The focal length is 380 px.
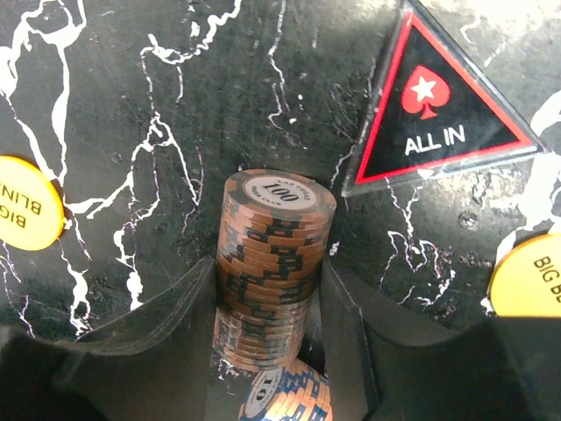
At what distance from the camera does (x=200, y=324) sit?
3.20 inches

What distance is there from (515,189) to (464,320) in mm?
61

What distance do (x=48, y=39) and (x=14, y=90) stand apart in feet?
0.100

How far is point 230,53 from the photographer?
0.140 meters

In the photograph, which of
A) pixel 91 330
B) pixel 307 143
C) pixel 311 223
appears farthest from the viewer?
pixel 91 330

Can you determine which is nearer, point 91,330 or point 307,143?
point 307,143

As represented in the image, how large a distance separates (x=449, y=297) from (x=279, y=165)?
3.60 inches

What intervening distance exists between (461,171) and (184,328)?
0.114m

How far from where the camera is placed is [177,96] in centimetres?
15.0

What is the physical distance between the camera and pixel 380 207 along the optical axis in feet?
0.499

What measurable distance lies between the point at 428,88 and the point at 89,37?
129mm

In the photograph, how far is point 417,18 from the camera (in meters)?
0.124

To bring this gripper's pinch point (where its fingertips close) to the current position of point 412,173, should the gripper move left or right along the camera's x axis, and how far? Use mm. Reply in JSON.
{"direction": "right", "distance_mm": 53}

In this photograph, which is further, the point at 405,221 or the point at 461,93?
the point at 405,221

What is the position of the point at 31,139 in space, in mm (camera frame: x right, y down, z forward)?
(-114, -33, 170)

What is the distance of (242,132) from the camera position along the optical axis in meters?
0.151

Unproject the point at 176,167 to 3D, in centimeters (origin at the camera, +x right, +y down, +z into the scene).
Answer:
(-4.4, -1.8, 16.2)

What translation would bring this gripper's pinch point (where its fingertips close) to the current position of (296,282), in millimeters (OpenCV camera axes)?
(10, 4, -19)

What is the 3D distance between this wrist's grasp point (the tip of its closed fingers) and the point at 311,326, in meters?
0.049

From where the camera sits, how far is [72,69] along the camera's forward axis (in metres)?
0.154

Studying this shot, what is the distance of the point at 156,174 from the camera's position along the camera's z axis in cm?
16.5

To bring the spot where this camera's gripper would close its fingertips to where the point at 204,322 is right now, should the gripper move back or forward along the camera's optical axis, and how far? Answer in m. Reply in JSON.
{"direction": "back", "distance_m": 0.064}

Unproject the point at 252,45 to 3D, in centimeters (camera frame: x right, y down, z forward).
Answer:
(-1.0, -6.0, 13.7)

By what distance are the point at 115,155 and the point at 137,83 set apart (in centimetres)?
3.4

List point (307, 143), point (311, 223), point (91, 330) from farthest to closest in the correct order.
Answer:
1. point (91, 330)
2. point (307, 143)
3. point (311, 223)

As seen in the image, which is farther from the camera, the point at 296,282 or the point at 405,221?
the point at 405,221

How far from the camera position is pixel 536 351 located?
0.107 feet
